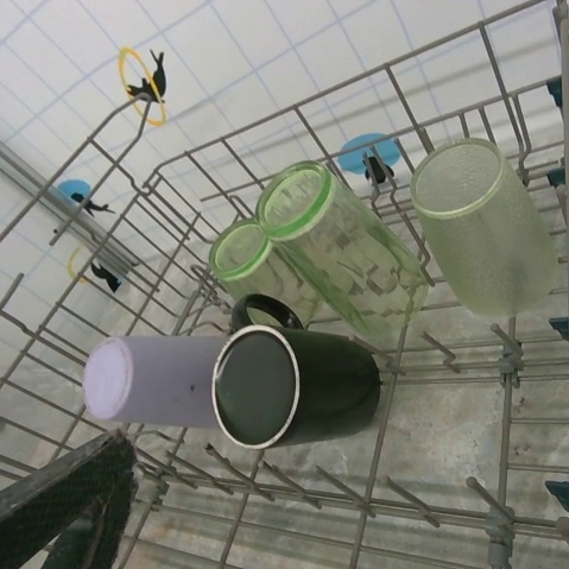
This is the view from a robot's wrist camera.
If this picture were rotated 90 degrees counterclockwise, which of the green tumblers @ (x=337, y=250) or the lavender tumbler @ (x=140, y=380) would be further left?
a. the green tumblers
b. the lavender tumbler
a
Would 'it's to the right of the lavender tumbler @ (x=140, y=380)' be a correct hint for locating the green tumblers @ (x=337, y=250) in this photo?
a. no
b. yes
b
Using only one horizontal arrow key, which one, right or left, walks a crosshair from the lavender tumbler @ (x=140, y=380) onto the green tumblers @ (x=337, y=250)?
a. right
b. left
a
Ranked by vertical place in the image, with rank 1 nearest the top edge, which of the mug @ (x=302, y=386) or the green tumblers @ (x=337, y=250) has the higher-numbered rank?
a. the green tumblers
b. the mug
b
